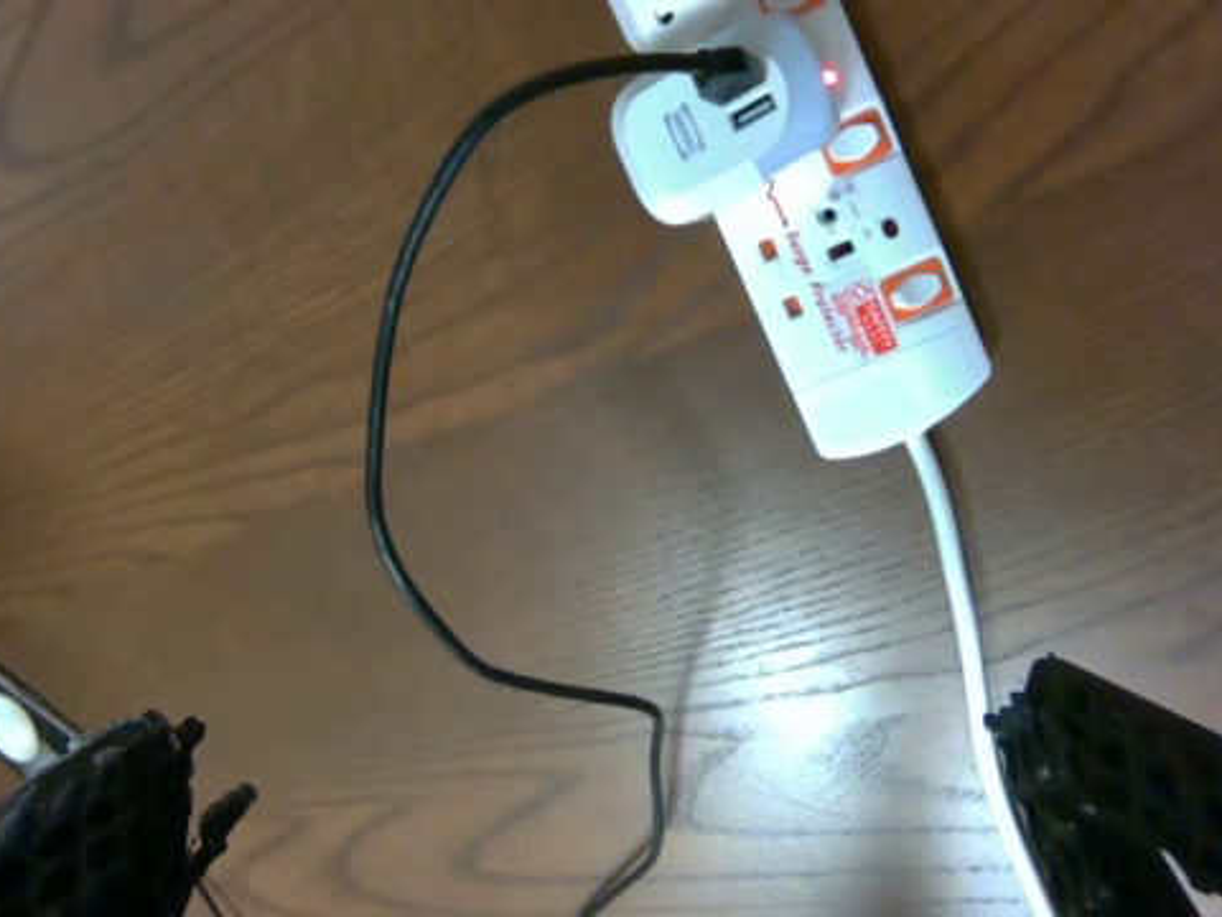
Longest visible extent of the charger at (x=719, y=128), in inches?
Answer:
Probably 2.6 in.
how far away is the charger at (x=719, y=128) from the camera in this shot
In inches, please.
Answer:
Roughly 10.1 in from the viewpoint.
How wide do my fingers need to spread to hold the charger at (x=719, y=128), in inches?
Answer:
Best guess: 1.5 in.
